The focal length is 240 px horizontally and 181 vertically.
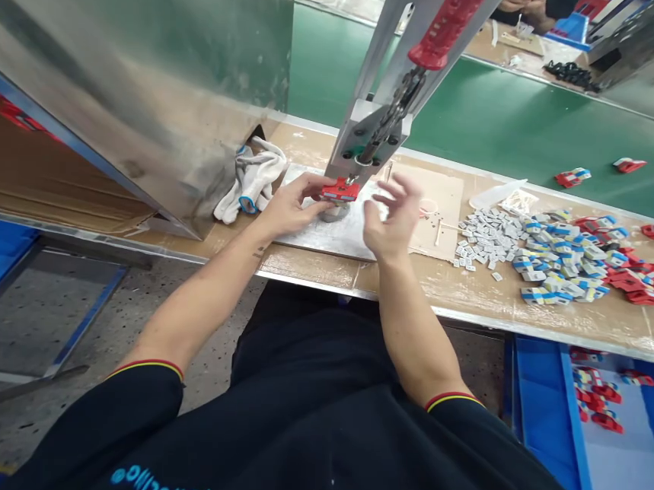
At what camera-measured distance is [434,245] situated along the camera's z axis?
0.427 metres

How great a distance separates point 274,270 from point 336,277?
0.097 metres

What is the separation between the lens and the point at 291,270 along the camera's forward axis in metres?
0.367

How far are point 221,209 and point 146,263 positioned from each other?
0.921m

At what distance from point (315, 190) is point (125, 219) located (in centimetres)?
23.0

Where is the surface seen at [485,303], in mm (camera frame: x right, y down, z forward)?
(271, 133, 414)

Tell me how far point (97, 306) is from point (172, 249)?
79.1 centimetres

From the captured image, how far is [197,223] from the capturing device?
1.027 feet

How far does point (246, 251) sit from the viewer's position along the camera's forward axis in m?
0.305

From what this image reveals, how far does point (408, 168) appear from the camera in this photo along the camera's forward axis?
0.479 metres

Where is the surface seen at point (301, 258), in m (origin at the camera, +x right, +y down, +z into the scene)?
(-0.040, 0.028, 0.376)

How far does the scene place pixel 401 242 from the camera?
0.976ft

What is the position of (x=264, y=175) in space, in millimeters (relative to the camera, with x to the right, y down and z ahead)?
(-92, -137, 349)

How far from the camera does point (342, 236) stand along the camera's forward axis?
1.259 ft

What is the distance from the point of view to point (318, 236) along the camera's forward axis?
0.377 metres

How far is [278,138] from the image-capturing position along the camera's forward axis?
1.518 ft

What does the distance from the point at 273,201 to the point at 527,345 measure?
0.751m
